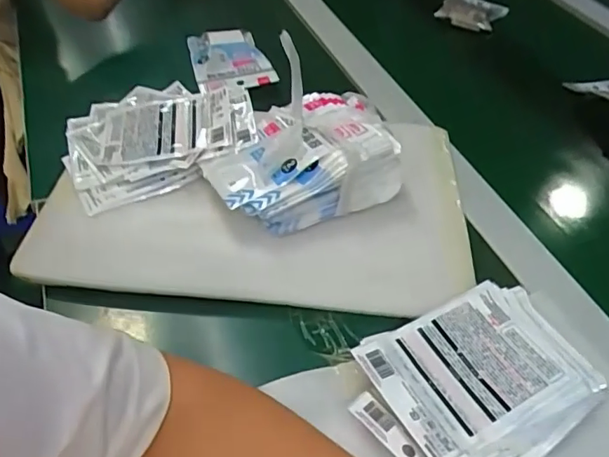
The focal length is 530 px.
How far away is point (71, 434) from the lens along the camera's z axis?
25.9cm

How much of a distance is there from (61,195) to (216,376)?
28.2 centimetres

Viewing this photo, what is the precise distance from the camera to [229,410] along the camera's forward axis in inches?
12.60

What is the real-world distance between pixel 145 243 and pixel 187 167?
3.59 inches

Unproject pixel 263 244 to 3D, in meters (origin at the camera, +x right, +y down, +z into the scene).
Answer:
(-0.038, 0.014, 0.483)

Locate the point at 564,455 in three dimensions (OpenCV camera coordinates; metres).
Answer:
(0.180, 0.157, 0.365)

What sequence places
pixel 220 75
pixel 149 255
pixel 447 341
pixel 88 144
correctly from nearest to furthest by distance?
pixel 447 341 → pixel 149 255 → pixel 88 144 → pixel 220 75

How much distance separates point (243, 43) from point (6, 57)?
1.166 ft

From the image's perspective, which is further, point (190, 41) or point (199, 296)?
point (190, 41)

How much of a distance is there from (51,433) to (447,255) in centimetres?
35.3

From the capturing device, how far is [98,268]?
453 millimetres

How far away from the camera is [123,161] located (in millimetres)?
519

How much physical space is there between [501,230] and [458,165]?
93 mm

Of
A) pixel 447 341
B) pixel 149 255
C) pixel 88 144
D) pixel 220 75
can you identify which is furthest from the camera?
pixel 220 75

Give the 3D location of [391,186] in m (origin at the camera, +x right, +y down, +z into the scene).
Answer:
(0.085, -0.041, 0.519)

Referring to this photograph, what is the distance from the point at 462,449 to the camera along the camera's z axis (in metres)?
0.35

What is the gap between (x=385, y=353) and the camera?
393mm

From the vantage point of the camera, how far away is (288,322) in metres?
0.44

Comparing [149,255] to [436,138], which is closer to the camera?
[149,255]

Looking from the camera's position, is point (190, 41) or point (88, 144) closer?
point (88, 144)

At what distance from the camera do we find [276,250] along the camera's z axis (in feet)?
1.55

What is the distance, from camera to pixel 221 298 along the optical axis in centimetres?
44.2

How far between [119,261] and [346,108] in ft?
0.84
